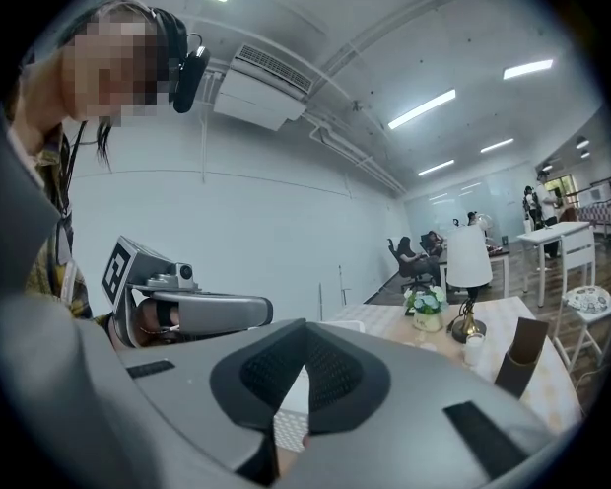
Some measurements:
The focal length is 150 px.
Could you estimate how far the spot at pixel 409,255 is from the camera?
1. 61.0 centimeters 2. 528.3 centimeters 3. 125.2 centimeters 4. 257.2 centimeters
4.
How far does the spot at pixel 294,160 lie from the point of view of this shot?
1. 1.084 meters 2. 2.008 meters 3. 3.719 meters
2.
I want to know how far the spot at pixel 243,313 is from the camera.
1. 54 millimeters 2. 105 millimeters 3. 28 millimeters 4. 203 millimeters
2.
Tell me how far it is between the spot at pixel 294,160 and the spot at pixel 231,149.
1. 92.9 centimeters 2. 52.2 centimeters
1.
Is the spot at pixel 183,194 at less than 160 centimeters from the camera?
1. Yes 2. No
1.
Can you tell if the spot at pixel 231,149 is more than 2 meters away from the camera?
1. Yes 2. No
2.
